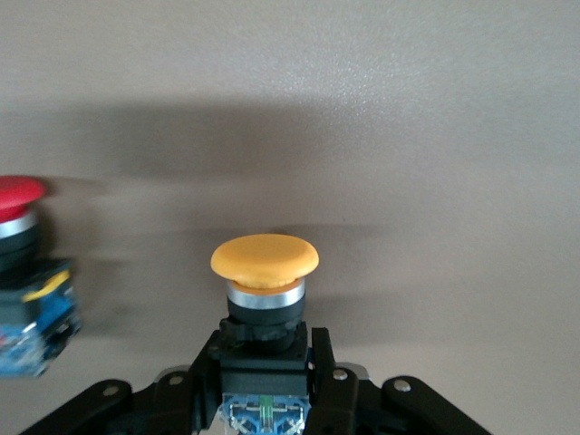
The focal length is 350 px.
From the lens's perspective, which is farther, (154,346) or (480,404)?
(480,404)

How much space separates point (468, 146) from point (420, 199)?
3.1 centimetres

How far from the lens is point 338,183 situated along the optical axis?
0.155 m

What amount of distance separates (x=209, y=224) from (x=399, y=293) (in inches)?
3.84

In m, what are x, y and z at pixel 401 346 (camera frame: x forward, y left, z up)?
(0.182, -0.057, -0.067)

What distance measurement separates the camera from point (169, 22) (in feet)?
0.438

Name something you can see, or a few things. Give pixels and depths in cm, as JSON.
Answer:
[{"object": "yellow cap", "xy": [265, 257], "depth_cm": 12.9}]

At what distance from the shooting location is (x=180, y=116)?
14.4 centimetres

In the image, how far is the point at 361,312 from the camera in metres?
0.175

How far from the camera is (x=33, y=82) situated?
137 millimetres

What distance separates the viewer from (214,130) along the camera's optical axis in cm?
14.7

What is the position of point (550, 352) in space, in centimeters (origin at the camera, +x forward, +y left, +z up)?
(18.8, -14.0, -7.3)

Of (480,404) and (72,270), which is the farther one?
(480,404)

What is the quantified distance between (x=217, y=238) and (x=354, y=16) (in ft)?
0.356

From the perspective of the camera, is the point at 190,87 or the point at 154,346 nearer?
the point at 190,87

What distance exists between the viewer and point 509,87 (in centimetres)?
14.6

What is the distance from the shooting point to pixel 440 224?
0.536ft
